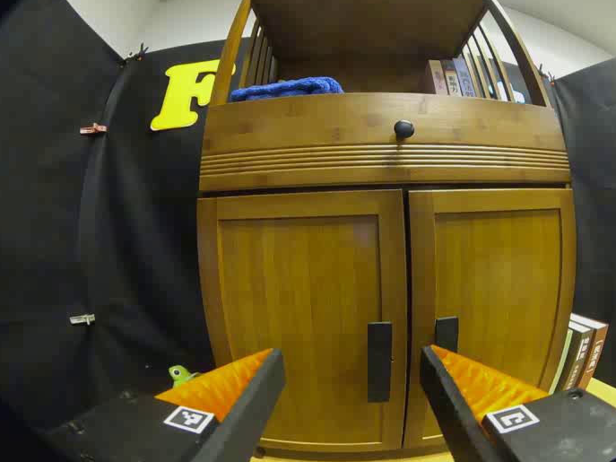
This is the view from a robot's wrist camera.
Q: Which is nearer in depth, the blue cloth at pixel (x=286, y=87) or point (x=280, y=74)?
A: the blue cloth at pixel (x=286, y=87)
Q: How far away from the viewer does the round black knob at pixel (x=403, y=128) sit?
A: about 33 centimetres
Q: Estimate the camera's range to point (x=121, y=165).
A: about 83 centimetres
Q: What is the depth value of point (x=570, y=271)?
A: about 31 centimetres
Q: Which one's nearer, point (x=310, y=310) or point (x=367, y=40)?
A: point (x=310, y=310)
Q: Is point (x=290, y=262) further back in the scene than point (x=594, y=221)?
A: no
Q: If you stretched a string from point (x=290, y=262) straight to point (x=280, y=74), how long would it be?
A: about 75 centimetres
